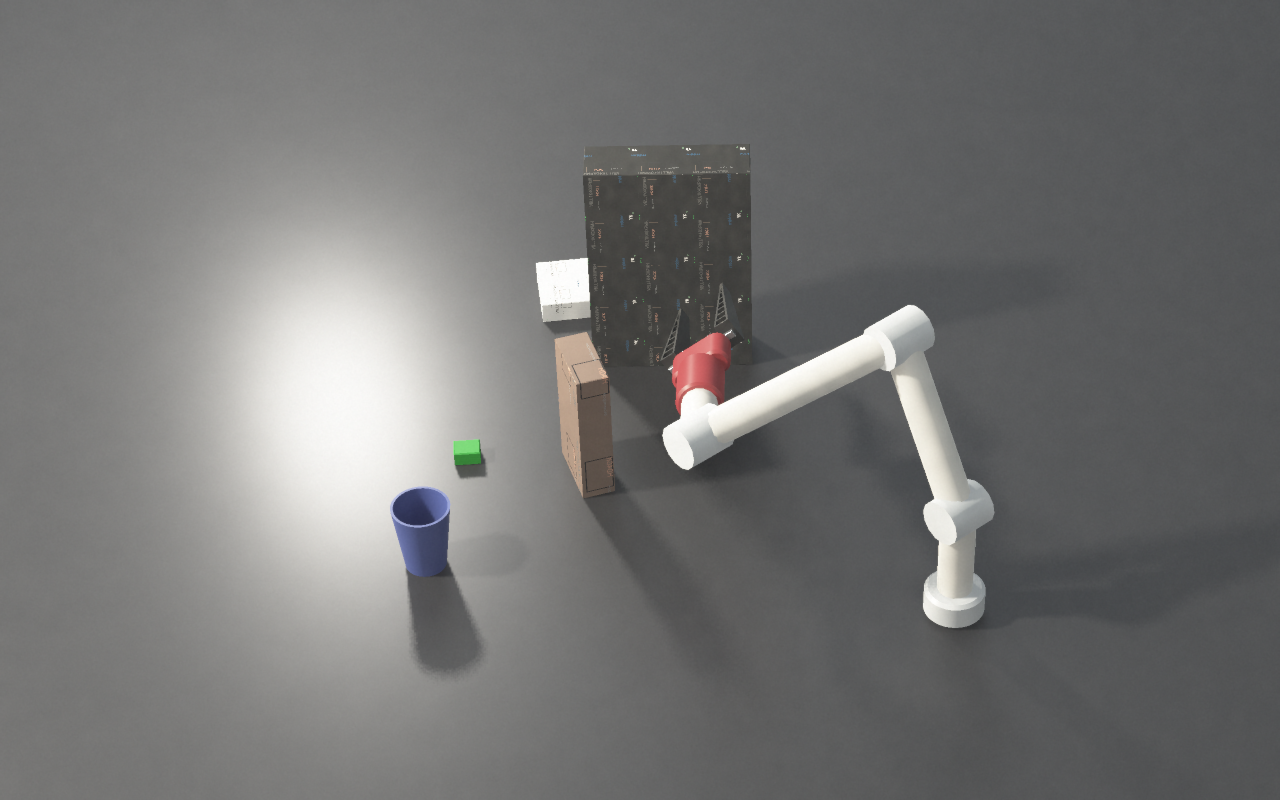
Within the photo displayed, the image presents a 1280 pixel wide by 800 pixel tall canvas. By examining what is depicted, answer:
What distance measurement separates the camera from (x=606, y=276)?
345.4 cm

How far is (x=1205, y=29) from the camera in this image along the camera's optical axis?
4.07 metres

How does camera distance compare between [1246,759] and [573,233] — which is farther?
[573,233]

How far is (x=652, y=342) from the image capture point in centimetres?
352.0

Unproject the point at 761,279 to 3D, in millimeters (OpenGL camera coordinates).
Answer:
(155, 154, -3669)

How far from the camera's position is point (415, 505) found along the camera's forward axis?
128.75 inches

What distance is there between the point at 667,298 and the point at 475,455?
30.4 cm

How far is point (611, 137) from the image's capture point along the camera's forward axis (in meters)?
3.92

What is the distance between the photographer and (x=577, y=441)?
3.32 m

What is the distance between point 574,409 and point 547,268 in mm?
407

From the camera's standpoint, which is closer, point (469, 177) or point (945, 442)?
point (945, 442)

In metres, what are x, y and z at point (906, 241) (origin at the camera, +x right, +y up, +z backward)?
(0.345, 0.205, -3.720)

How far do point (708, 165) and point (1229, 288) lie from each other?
725mm

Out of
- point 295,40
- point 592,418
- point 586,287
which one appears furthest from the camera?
point 295,40

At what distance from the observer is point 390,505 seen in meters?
3.24

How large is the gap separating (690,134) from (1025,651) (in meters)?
1.06

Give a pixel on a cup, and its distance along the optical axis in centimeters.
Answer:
[422,529], 321.2 centimeters

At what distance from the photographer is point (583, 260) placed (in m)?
3.67
